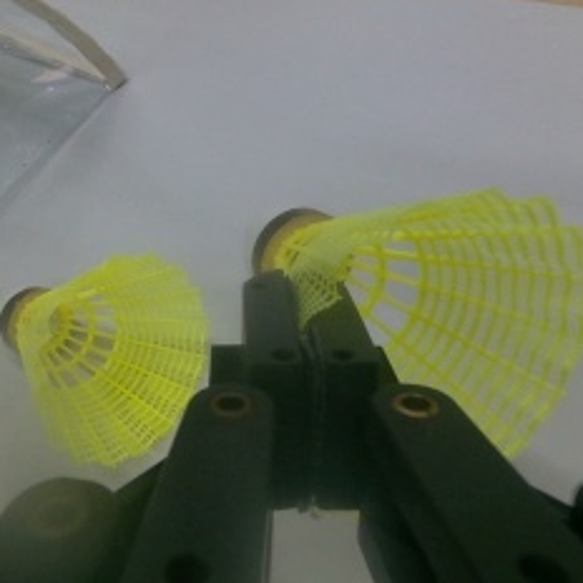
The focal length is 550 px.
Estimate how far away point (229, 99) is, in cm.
27.3
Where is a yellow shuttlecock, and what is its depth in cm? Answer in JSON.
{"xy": [106, 332], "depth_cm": 19.9}
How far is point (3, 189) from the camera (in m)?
0.276
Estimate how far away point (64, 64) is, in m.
0.313
